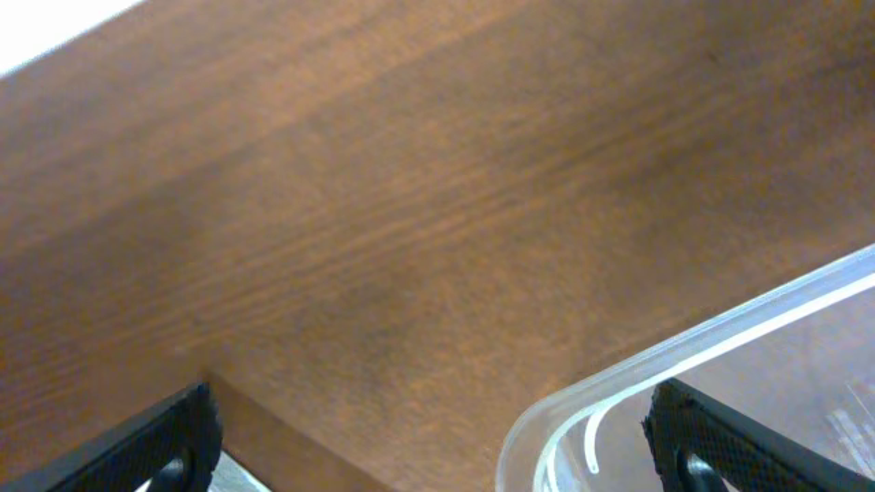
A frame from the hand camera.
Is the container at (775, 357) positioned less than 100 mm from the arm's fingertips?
no
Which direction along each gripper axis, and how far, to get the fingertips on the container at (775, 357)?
129 mm right, 39 mm down, 61 mm forward
